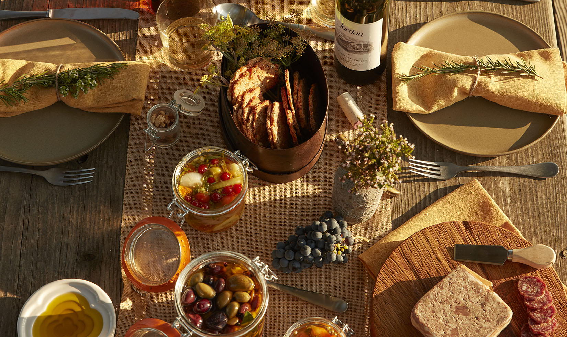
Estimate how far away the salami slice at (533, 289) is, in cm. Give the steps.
Opposite edges: (517, 287), (546, 287)
Physical size ≈ 3.7 cm
Size in the image = 546 − 517 = 29 px
Focal length ≈ 880 px
Depth = focal length × physical size / size in the image = 880 × 3.7 / 29 = 112.3 cm
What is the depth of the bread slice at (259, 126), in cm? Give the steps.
Opposite edges: (265, 100), (265, 146)
Physical size ≈ 6.2 cm
Size in the image = 146 − 100 = 46 px
Depth = focal length × physical size / size in the image = 880 × 6.2 / 46 = 118.6 cm
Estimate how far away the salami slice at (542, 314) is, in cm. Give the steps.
Opposite edges: (529, 315), (556, 311)
Physical size ≈ 3.5 cm
Size in the image = √((556 − 529)² + (315 − 311)²) = 27 px
Depth = focal length × physical size / size in the image = 880 × 3.5 / 27 = 114.1 cm
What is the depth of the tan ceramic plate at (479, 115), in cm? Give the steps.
Opposite edges: (407, 116), (558, 116)
Physical size ≈ 21.6 cm
Size in the image = 558 − 407 = 151 px
Depth = focal length × physical size / size in the image = 880 × 21.6 / 151 = 125.9 cm
